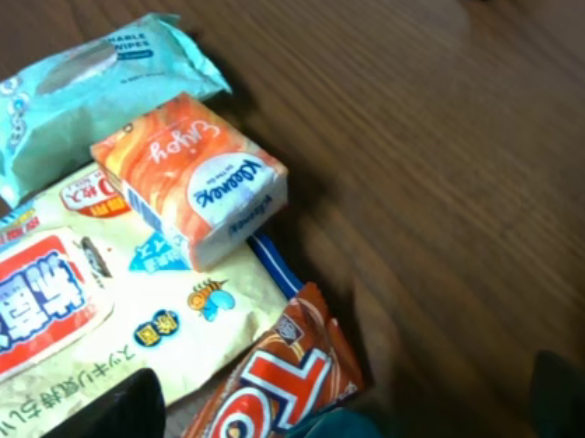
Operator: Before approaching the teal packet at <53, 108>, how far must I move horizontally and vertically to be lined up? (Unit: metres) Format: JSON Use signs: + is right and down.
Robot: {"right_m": -0.133, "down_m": -0.038}
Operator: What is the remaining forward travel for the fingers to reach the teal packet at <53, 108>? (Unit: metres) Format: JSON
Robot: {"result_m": 0.145}
